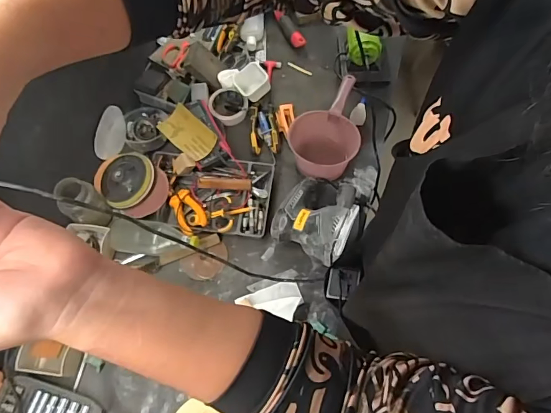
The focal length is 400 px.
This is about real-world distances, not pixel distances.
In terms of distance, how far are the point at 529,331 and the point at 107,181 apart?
2.595 feet

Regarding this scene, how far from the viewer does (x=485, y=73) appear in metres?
0.268

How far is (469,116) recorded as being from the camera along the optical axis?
0.953ft

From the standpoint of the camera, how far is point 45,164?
2.753 feet

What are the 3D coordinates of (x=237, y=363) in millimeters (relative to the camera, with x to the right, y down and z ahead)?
(-29, 120, 308)

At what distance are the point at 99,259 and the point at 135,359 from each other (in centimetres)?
8.0

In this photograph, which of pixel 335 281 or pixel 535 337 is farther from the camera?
pixel 335 281

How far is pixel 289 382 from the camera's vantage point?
1.024 feet

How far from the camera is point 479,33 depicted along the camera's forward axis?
268 millimetres

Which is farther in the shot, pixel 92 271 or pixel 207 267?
pixel 207 267

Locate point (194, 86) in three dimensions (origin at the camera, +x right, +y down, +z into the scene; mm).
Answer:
(-193, -287, 968)

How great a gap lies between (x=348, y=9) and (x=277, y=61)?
719 millimetres

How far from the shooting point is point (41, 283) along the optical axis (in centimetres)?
27.5

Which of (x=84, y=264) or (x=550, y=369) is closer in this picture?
(x=550, y=369)

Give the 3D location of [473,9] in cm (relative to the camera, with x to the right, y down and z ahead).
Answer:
(13.0, -13.0, 26.6)

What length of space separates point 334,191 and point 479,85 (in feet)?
1.993

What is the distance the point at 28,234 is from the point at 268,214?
0.612m

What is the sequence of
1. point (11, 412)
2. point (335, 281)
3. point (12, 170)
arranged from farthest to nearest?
point (12, 170) → point (11, 412) → point (335, 281)

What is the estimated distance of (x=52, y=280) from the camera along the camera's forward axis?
0.278 metres

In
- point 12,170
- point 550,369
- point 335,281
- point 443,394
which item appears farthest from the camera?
point 12,170

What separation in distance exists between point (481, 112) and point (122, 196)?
71.0 cm

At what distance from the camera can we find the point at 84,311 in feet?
0.927

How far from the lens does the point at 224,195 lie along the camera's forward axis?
2.903ft
